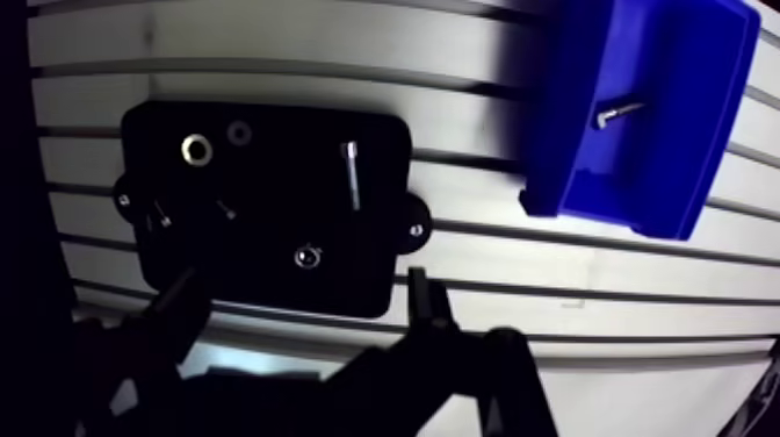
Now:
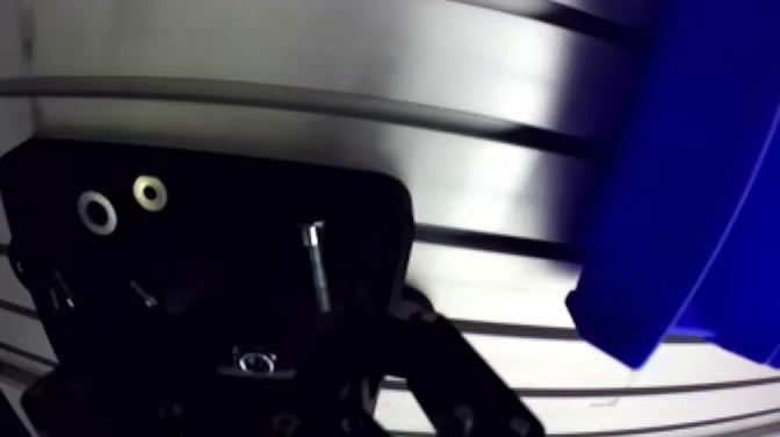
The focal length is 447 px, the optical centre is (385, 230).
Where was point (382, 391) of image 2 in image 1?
[394, 285]
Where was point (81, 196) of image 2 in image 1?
[186, 138]
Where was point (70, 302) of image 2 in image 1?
[166, 222]
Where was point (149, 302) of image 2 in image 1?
[230, 215]
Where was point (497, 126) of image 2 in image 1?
[463, 83]
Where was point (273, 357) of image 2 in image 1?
[319, 250]
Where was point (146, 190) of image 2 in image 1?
[237, 131]
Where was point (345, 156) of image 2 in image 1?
[368, 105]
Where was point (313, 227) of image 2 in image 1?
[350, 144]
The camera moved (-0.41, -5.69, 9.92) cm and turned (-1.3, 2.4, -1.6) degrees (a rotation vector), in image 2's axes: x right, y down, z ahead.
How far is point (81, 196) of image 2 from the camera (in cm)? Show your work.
Same point in image 1: (186, 138)
Lens distortion: too large to triangulate
Depth by eye: about 17.1 cm
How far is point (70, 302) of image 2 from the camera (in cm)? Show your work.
Same point in image 1: (166, 222)
Lens distortion: too large to triangulate
Depth by eye: about 19.8 cm
